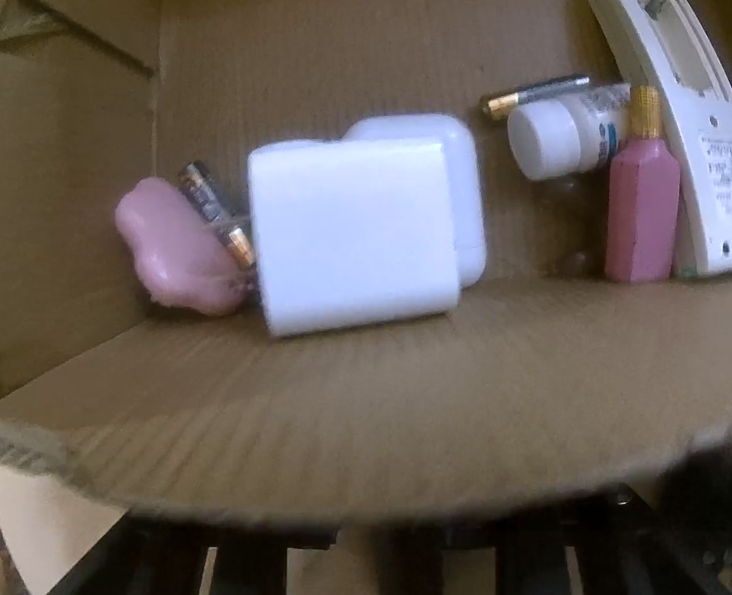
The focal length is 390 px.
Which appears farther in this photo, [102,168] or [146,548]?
[102,168]

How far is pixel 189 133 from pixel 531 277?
0.12m

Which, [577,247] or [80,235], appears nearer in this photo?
[80,235]

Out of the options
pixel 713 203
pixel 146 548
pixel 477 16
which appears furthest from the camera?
pixel 477 16

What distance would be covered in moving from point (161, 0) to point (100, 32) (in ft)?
0.14

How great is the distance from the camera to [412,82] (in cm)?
10.9

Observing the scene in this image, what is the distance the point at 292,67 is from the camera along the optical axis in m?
0.11

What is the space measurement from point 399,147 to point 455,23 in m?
0.07

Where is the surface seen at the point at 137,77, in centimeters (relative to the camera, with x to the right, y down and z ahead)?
(-8.1, -7.5, 10.3)

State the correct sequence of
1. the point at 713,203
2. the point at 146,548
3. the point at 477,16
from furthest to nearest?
the point at 477,16
the point at 713,203
the point at 146,548

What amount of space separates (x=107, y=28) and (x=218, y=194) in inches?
2.83

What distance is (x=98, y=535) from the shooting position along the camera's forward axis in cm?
10.5

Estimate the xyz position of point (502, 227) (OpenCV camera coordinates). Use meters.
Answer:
(0.042, -0.021, 0.113)

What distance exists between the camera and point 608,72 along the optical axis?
104 millimetres

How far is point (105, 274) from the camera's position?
0.10 m

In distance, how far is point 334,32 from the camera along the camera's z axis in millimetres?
108

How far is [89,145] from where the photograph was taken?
0.280ft

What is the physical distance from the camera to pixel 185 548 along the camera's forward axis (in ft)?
0.19

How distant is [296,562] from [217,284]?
91 mm

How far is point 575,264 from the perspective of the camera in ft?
0.37

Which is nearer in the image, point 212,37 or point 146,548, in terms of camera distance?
point 146,548

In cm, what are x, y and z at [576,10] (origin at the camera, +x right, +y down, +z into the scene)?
(7.7, -10.8, 10.1)

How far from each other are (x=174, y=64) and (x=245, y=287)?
8.8 cm
